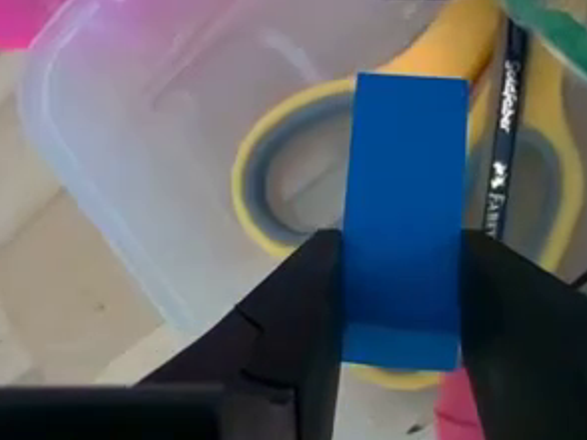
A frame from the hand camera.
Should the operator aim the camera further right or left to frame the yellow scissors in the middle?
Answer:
Right
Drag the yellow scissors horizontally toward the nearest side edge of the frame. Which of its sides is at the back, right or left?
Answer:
Left
